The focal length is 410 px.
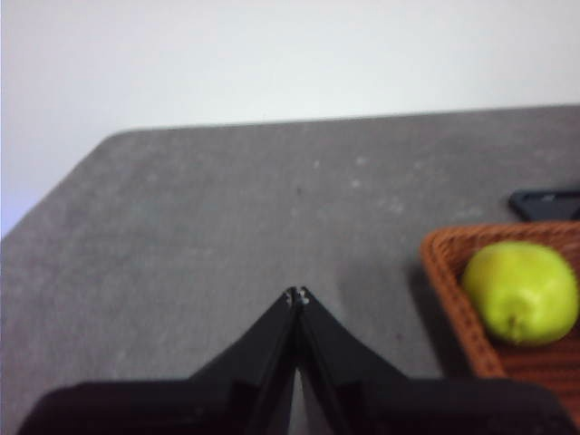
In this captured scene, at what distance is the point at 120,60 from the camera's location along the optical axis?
694 mm

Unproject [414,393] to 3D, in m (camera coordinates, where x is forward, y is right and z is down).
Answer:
(0.055, 0.016, 0.023)

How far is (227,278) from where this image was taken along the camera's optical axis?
0.394 m

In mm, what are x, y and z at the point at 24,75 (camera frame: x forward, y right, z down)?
(696, -459, -241)

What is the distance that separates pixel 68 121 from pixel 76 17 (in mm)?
180

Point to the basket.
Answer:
(449,281)

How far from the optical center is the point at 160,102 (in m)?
0.735

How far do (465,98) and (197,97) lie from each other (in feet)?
1.600

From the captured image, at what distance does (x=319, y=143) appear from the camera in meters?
0.666

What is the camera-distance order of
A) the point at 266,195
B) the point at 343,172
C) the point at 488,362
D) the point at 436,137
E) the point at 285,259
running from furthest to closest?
the point at 436,137, the point at 343,172, the point at 266,195, the point at 285,259, the point at 488,362

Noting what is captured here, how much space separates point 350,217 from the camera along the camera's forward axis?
0.475m

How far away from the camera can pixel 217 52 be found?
696 mm

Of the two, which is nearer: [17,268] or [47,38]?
[17,268]

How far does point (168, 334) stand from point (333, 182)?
298 mm

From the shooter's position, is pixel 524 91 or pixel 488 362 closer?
pixel 488 362

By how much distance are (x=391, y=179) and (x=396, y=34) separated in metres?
0.300

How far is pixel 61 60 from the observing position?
27.09 inches

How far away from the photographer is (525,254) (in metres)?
0.274
